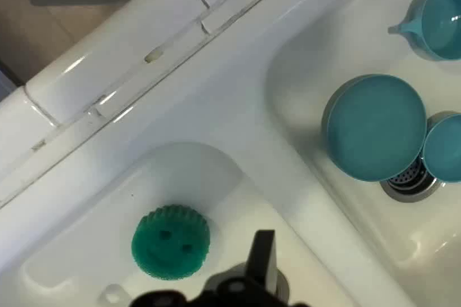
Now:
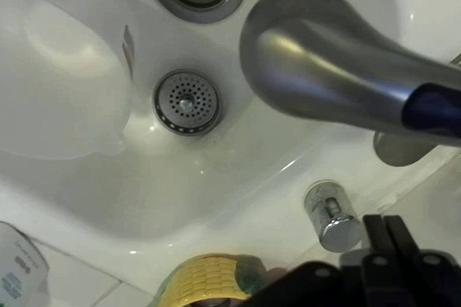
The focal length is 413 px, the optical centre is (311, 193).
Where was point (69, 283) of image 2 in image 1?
out of view
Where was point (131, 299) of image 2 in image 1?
out of view
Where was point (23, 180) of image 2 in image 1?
out of view
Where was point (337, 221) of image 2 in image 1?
out of view
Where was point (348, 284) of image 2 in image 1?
on the gripper
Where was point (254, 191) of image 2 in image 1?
out of view
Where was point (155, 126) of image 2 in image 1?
out of view
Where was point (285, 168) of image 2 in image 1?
out of view
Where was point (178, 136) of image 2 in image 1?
out of view
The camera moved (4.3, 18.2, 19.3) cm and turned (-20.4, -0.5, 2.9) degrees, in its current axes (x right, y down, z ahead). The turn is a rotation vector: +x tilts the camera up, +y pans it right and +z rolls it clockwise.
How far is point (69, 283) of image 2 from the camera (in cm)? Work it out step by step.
In image 1: out of view, so can't triangulate
Estimated depth: about 41.8 cm
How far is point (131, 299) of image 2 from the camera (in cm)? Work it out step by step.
In image 1: out of view, so can't triangulate
Estimated depth: about 45.1 cm
